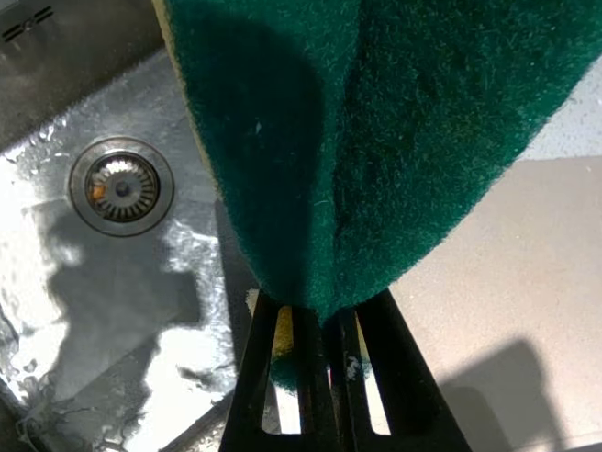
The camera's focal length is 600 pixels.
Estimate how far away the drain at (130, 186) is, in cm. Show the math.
Actual size ~ 11.9 cm
Endpoints: (70, 186), (173, 186)
Apparent size = 173 - 70 = 103 px
Depth = focal length * actual size / apparent size = 600 * 11.9 / 103 = 69.3 cm
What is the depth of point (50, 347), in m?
0.663
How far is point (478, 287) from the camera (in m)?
0.501
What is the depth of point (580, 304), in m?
0.520
